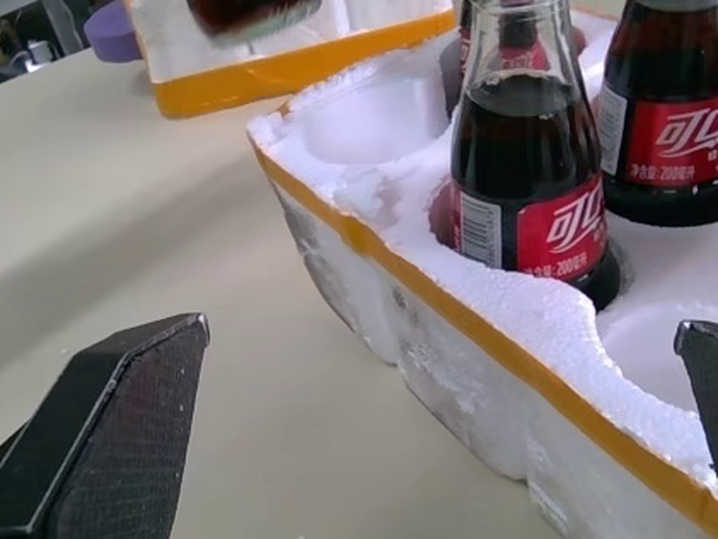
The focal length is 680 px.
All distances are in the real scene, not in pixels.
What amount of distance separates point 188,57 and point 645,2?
0.369m

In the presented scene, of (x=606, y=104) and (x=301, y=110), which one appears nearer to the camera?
(x=606, y=104)

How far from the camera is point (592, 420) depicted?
6.63 inches

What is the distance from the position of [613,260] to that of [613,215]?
3.4 cm

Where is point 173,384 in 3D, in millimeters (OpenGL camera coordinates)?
(-24, -15, -85)

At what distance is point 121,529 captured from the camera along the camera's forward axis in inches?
2.67

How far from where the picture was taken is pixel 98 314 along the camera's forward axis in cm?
37.8

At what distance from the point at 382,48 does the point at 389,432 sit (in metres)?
0.353

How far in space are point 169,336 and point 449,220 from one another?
0.566ft

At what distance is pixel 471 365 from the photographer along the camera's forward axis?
223 mm

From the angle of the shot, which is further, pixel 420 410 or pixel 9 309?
pixel 9 309

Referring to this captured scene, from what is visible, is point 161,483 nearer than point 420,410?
Yes

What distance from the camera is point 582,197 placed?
0.690ft

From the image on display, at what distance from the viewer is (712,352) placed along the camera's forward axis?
0.309ft

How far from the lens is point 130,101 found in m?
0.588

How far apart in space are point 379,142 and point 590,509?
18.0cm

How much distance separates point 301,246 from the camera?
32.1cm

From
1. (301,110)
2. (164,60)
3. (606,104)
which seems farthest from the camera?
(164,60)

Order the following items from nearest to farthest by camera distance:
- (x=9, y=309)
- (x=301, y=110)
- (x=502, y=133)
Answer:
(x=502, y=133)
(x=301, y=110)
(x=9, y=309)

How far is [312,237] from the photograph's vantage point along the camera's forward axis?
29.6 cm

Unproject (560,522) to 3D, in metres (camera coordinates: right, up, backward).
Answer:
(0.070, -0.088, -0.231)

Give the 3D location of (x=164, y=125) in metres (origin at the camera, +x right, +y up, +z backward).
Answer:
(-0.157, 0.116, -0.544)

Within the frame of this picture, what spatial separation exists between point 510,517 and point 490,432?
0.116ft
